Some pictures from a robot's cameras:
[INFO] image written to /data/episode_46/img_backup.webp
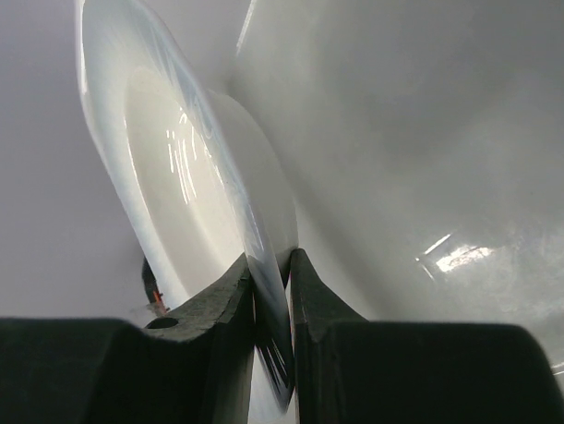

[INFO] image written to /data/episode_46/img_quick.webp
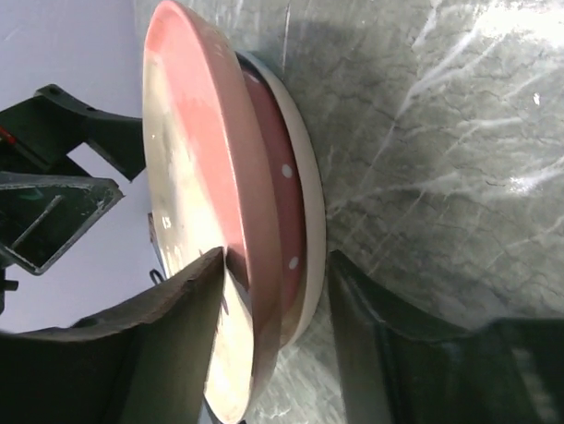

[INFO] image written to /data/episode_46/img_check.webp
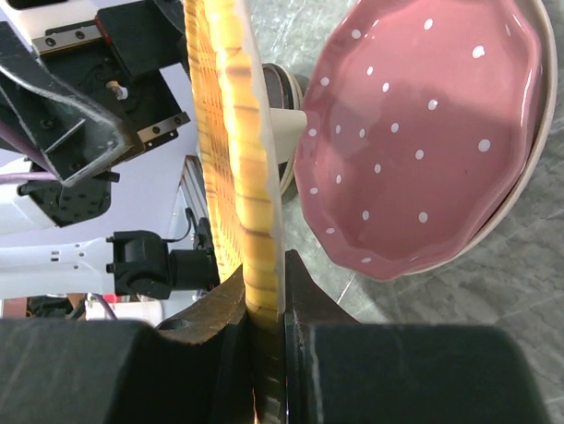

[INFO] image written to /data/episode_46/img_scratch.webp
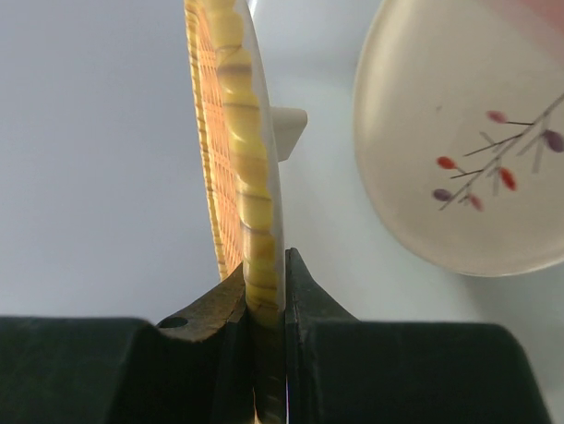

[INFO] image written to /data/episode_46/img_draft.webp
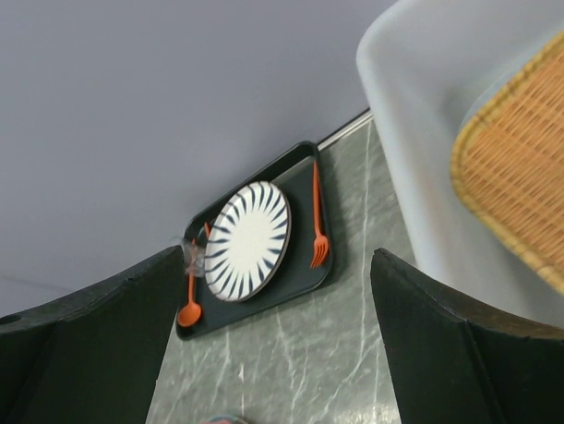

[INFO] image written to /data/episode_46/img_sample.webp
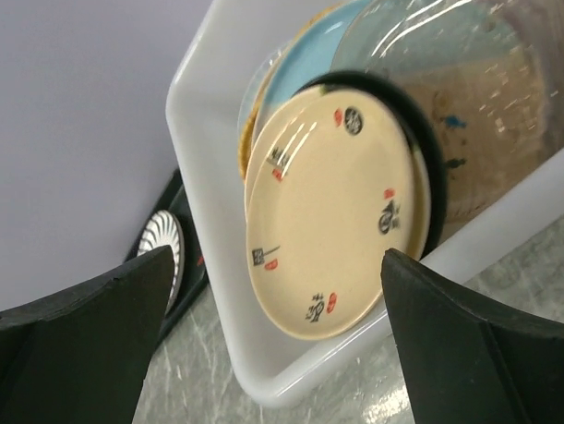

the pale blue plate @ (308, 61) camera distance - 29 centimeters.
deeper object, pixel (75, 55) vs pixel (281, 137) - Pixel (75, 55).
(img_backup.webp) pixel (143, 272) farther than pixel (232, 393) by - 65 centimeters.
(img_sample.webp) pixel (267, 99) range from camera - 31 centimeters.
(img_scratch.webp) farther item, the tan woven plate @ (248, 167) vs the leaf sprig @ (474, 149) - The leaf sprig.
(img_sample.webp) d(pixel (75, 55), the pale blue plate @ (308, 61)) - 36 centimeters.
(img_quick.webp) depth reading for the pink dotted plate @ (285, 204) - 16 centimeters.
